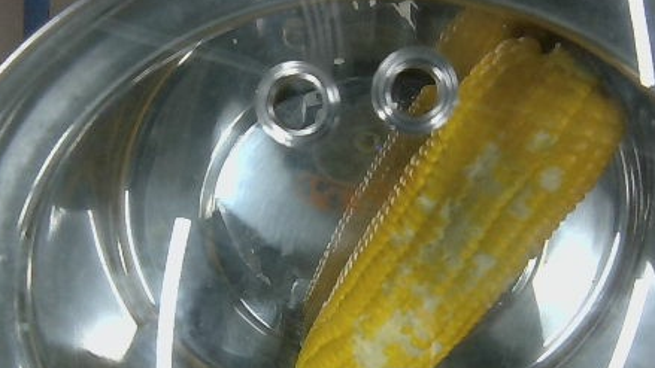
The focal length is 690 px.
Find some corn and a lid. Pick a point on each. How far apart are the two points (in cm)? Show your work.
Corn: at (531, 136), depth ≈ 19.8 cm
Lid: at (157, 200), depth ≈ 26.8 cm
Difference across the image ≈ 12.6 cm
Depth difference = 26.8 − 19.8 = 7.0 cm
Straight-line distance = √(difference across the image² + depth difference²) = √(12.6² + 7.0²) = 14.4 cm
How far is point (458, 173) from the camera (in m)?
0.210
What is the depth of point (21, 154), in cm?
17.0
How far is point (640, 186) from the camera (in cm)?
23.2
